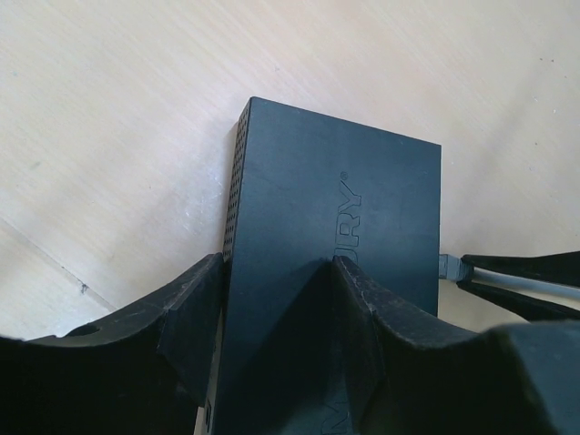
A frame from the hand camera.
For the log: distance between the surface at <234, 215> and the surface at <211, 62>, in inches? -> 3.1 inches
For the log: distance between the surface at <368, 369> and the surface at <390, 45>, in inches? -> 7.5 inches
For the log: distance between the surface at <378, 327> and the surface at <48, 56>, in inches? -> 6.4 inches
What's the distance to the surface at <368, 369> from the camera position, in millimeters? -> 75 millimeters
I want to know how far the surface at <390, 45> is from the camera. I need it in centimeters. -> 20.6 centimeters
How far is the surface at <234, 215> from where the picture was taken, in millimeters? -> 139 millimeters
